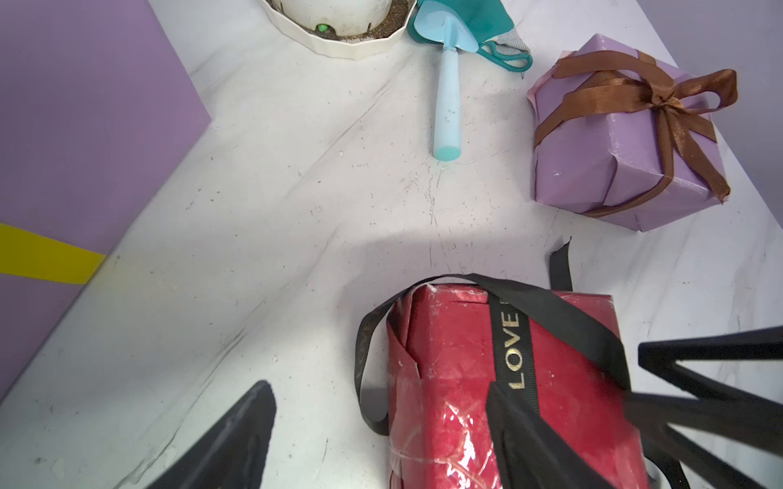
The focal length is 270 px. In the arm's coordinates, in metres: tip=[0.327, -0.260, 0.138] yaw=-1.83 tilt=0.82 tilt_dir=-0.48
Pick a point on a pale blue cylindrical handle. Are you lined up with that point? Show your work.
Pale blue cylindrical handle: pixel (447, 148)
Where the gripper would land if it went straight down: (350, 367)
Error right in the image ≈ 0.079 m
Error up in the image ≈ 0.173 m
Image right, in the arm's axes = (cos(yaw), sin(yaw)) = (cos(-1.83), sin(-1.83)) = (-0.256, -0.967)
Image up, in the arm's axes = (-sin(yaw), cos(yaw)) = (0.967, -0.256)
Move = error right · image right + error up · image up = 0.079 · (-0.256, -0.967) + 0.173 · (0.967, -0.256) = (0.147, -0.121) m
New position = tip + move = (0.327, -0.260) + (0.147, -0.121) = (0.474, -0.381) m
Length of the move = √(0.147² + (-0.121)²) = 0.190 m
Lined up (within 0.02 m)? 0.190 ≥ 0.02, so no
